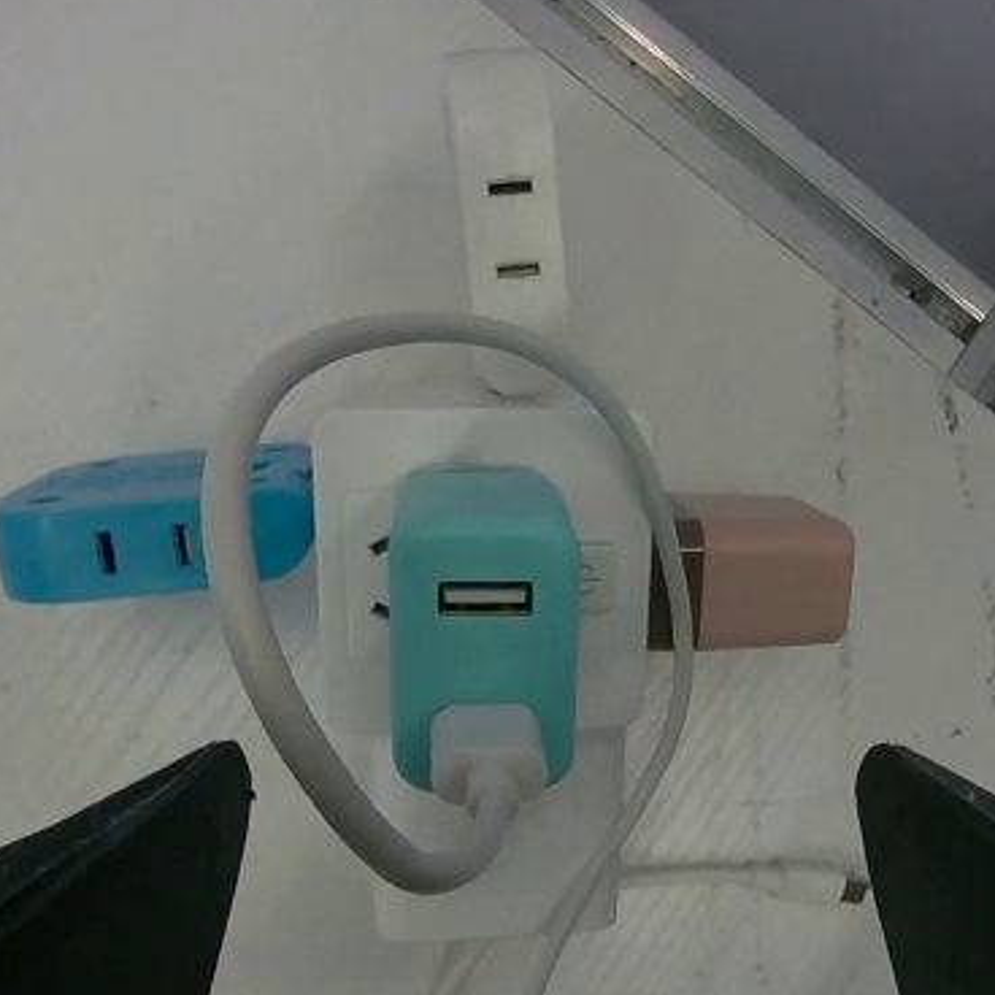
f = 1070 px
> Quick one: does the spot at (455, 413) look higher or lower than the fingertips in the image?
In the image, the spot at (455, 413) appears higher than the fingertips.
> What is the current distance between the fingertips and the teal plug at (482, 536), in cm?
It measures 3.5 cm.
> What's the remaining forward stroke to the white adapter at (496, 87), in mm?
Around 105 mm to go.
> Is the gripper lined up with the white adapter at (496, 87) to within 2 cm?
No.
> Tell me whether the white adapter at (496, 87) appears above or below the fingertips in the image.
The white adapter at (496, 87) appears above the fingertips in the image.
